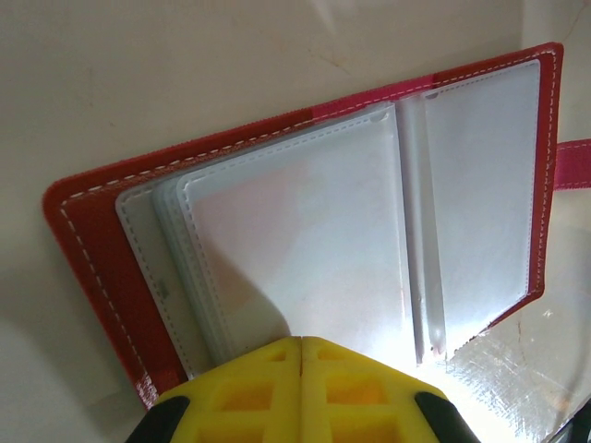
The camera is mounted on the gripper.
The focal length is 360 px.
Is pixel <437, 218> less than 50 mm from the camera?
no
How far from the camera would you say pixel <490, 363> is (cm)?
about 17.4 cm
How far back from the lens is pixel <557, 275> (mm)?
about 186 mm
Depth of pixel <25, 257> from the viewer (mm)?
about 68 mm
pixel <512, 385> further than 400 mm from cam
no
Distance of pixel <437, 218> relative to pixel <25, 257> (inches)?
about 4.2 in
